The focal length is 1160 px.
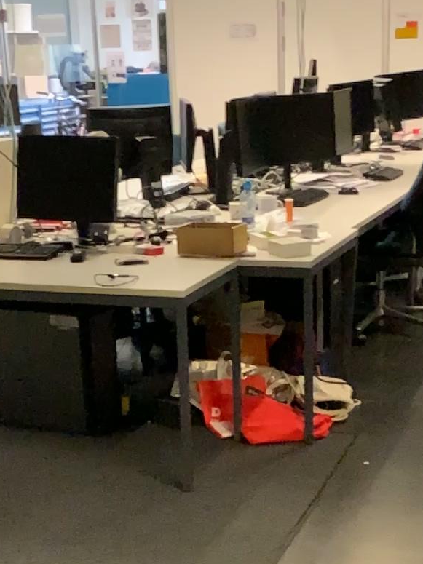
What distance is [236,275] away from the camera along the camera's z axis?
14.8 feet

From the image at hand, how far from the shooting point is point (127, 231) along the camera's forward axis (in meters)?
4.96

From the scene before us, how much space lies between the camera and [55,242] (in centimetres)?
484

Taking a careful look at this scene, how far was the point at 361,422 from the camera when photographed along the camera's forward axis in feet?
15.4

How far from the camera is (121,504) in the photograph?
3925 millimetres
